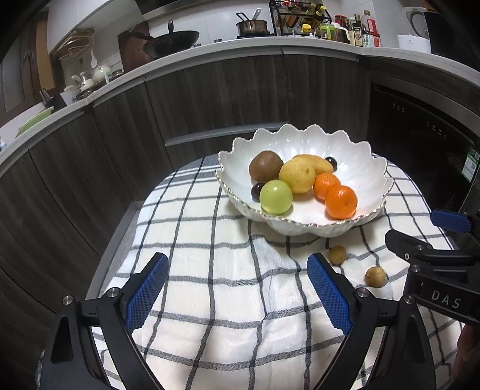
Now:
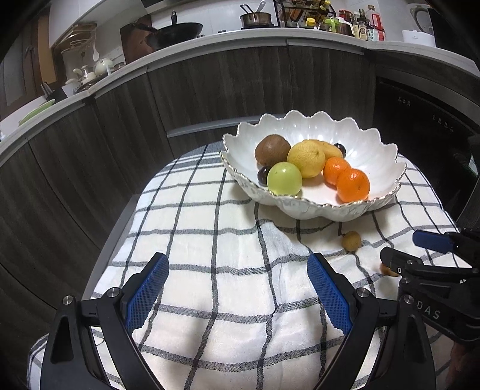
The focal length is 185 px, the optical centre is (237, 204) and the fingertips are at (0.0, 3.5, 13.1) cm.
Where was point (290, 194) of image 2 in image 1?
[280, 212]
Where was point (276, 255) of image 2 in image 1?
[267, 268]
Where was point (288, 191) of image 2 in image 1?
[278, 209]
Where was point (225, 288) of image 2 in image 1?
[221, 297]
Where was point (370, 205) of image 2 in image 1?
[355, 223]
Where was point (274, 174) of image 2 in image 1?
[266, 192]
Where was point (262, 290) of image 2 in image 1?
[254, 299]
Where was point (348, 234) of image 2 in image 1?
[334, 248]
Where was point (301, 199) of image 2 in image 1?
[287, 220]
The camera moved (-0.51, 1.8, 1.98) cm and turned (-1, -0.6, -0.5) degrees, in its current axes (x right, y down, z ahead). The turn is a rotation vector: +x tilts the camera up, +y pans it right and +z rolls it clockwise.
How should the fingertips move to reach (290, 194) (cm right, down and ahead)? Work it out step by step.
Same point in image 1: (280, 212)
Lens distortion: too large to triangulate
Depth ≈ 23.2 cm
Right of the camera ≈ 6.8 cm
Down from the camera ≈ -1.3 cm
Offset = (right, down, depth) − fingertips = (6.8, -1.3, 23.2) − (0.0, 3.5, 13.1) = (6.8, -4.8, 10.1) cm
Would the fingertips close on that exact spot? no
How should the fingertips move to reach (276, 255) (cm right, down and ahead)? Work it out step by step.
Same point in image 1: (267, 268)
Lens distortion: too large to triangulate
Depth ≈ 19.1 cm
Right of the camera ≈ 4.2 cm
Down from the camera ≈ 5.5 cm
Offset = (right, down, depth) − fingertips = (4.2, 5.5, 19.1) − (0.0, 3.5, 13.1) = (4.2, 2.0, 6.0) cm
Would the fingertips close on that exact spot? no
